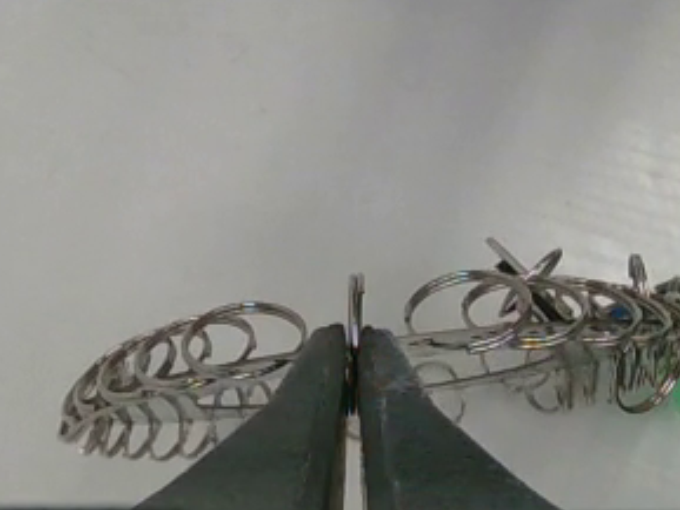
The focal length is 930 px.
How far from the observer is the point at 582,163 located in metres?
0.286

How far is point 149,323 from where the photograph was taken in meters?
0.318

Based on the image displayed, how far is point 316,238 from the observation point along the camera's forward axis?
306 millimetres

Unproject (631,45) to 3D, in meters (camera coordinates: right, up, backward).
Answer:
(0.092, 0.066, -0.287)

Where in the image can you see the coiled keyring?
(523, 320)

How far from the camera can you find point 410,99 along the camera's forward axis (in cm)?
30.4

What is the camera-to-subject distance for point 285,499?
0.082 m

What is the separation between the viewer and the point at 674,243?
27.5cm

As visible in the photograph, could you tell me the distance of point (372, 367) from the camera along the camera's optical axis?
125 mm

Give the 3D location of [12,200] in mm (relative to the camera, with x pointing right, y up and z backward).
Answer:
(-120, 20, -341)

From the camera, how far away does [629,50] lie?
0.941 feet

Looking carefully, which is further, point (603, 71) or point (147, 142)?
point (147, 142)

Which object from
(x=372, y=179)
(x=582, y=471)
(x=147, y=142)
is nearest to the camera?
(x=582, y=471)

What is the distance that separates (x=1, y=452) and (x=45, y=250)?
7.3cm

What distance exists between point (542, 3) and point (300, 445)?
0.773ft

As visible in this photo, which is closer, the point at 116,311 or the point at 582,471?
the point at 582,471

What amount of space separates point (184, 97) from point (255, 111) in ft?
0.091

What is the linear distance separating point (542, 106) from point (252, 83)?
0.100 m
